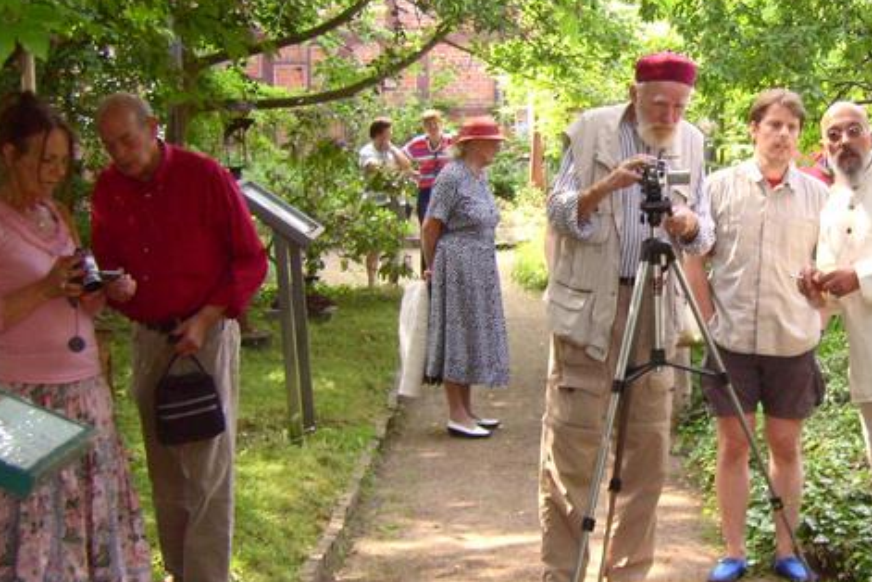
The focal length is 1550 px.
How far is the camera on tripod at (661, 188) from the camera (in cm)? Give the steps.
Endpoints: (679, 172), (650, 228)
Actual span ≈ 22.5 cm
Span in pixels = √((679 - 650)² + (228 - 172)²) = 63 px
Depth = focal length × actual span / span in pixels = 1550 × 22.5 / 63 = 553.6 cm
